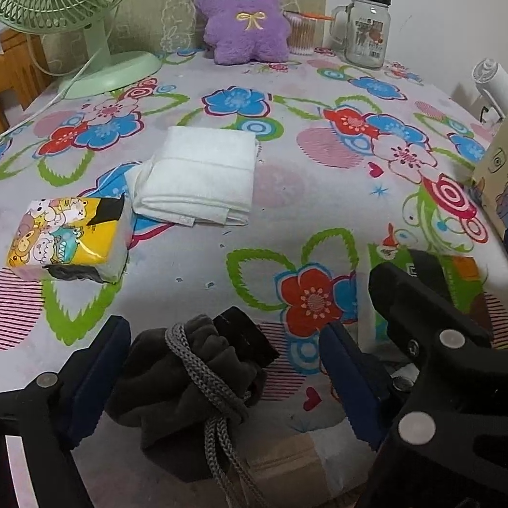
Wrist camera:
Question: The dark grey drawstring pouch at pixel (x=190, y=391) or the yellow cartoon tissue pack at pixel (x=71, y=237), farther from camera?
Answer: The more distant is the yellow cartoon tissue pack.

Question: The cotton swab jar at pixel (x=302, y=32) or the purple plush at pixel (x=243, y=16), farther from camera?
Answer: The more distant is the cotton swab jar.

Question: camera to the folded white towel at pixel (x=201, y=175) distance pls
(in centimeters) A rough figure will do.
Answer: 18 cm from the camera.

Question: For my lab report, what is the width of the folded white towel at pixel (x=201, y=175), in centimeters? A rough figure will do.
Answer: Approximately 8 cm.

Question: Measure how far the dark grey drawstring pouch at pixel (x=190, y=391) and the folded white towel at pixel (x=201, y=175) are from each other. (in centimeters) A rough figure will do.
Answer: It's about 12 cm.

